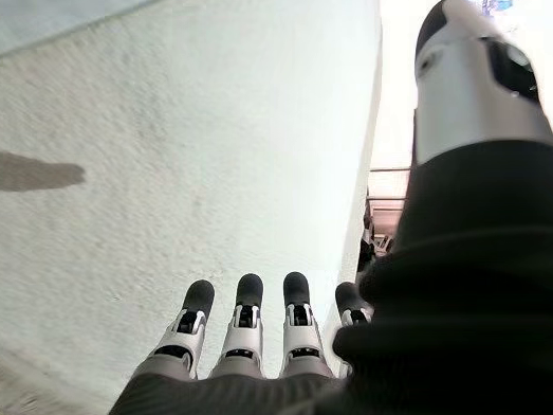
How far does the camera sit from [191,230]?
329 millimetres

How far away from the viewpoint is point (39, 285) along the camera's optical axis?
0.264m

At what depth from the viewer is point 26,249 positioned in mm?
244

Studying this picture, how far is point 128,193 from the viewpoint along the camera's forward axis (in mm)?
270

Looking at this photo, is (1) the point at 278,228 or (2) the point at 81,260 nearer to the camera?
(2) the point at 81,260

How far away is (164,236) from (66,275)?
84mm

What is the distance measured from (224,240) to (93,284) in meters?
0.137

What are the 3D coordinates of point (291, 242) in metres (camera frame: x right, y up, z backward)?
(0.023, -0.056, -0.513)

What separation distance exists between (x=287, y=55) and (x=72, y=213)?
12.21 inches

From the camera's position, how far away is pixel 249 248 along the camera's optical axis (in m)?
0.418

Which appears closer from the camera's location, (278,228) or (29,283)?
(29,283)

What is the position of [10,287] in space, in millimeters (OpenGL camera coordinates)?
(-207, -62, -253)

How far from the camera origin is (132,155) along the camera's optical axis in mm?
257

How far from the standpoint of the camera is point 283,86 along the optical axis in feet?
1.385

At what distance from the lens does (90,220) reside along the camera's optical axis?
260 mm

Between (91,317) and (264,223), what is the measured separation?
0.221 meters

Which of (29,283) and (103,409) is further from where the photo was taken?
(103,409)
